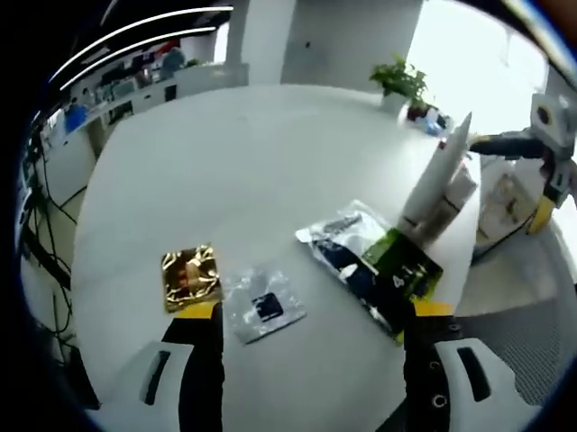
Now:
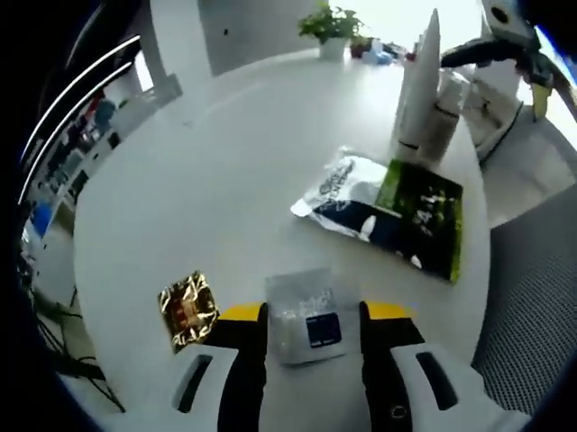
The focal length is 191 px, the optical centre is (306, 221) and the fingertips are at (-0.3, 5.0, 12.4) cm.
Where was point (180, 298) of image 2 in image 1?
[186, 261]
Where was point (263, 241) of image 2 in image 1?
[266, 247]
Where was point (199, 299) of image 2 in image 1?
[202, 267]
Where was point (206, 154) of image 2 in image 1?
[248, 154]
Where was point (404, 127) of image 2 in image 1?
[410, 204]
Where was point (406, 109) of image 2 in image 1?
[417, 190]
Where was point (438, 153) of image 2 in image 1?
[433, 236]
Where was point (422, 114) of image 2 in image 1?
[429, 199]
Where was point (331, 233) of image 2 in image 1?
[319, 264]
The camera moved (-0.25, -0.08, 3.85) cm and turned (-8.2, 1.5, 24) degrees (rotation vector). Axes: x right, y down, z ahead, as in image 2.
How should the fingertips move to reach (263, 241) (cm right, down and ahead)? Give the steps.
Match in image 1: (266, 247)
Lens distortion: small
Without the rotation = (266, 247) rotated by (8.2, -1.5, -24) degrees = (270, 235)
Parallax in x = 270 − 263 = 7 px, too small to triangulate
Depth by eye ≈ 15.7 cm
Right of the camera = (x − centre x) × depth / focal length = (263 − 306) × 15.7 / 191 = -3.5 cm
Down from the camera = (y − centre y) × depth / focal length = (241 − 221) × 15.7 / 191 = 1.6 cm
From the fingertips = (right, down, depth) − fingertips = (-3.5, 1.6, 15.7) − (-0.3, 5.0, 12.4) = (-3.2, -3.4, 3.3) cm
Between the fingers? no
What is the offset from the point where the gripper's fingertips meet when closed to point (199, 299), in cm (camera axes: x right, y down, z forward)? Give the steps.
Match in image 1: (202, 267)
Lens distortion: large, but it has little effect on this depth
Without the rotation = (202, 267) rotated by (8.2, -1.5, -24) degrees = (221, 278)
Parallax in x = 221 − 199 = 22 px
Pixels from centre = 221 − 306 = -85 px
Depth = (focal length × move right − pixels from centre × move ahead) / parallax = (191 × (-0.25) − (-85) × 3.85) / 22 = (-47.75 − (-327.25)) / 22 = 279.5 / 22 = 12.7 cm
Right of the camera ≈ -8.6 cm
Down from the camera ≈ 6.3 cm
From the fingertips = (right, down, depth) − fingertips = (-8.6, 6.3, 12.7) − (-0.3, 5.0, 12.4) = (-8.3, 1.3, 0.3) cm
Between the fingers? no
